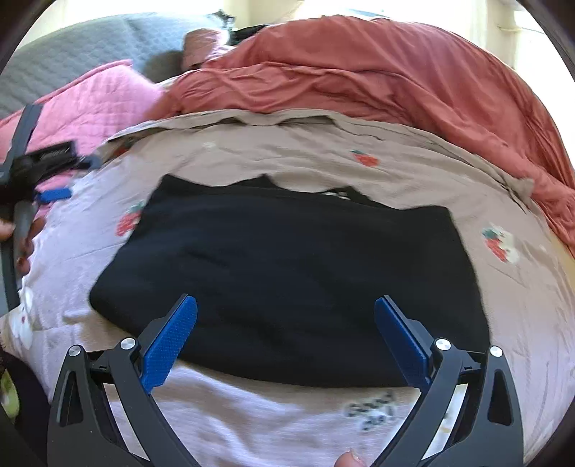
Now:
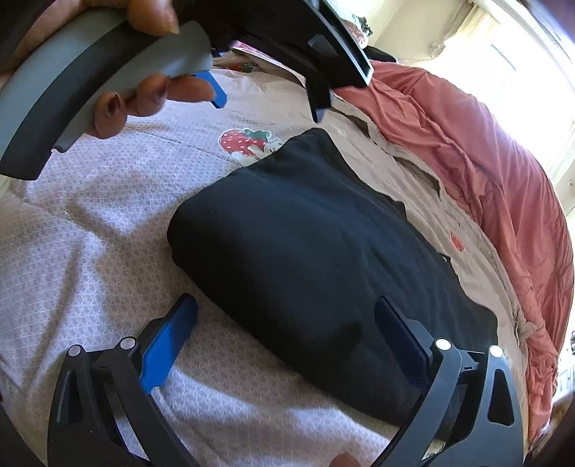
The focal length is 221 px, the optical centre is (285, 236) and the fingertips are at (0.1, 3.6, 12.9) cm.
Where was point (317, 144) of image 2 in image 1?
[165, 190]
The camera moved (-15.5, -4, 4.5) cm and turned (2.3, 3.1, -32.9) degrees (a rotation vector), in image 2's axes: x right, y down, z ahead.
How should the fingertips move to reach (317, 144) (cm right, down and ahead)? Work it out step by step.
Match in image 1: (165, 190)
Lens distortion: too large to triangulate
Estimated depth ≈ 21.7 cm
Right of the camera ≈ 3.3 cm
Down from the camera ≈ -9.7 cm
Offset = (right, down, depth) − fingertips = (3.3, -9.7, 21.7) − (0.1, 3.6, 12.9) = (3.2, -13.3, 8.8) cm
Between the fingers? no
